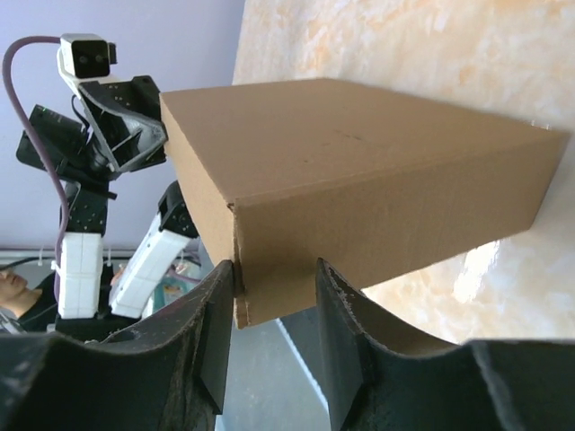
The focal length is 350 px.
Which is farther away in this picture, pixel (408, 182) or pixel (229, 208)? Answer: Pixel (408, 182)
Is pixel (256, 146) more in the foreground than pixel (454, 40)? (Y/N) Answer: Y
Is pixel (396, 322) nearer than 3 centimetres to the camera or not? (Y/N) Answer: N
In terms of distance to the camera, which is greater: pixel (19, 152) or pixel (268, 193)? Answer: Pixel (19, 152)
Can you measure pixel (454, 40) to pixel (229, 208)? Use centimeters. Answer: Approx. 24.1 centimetres
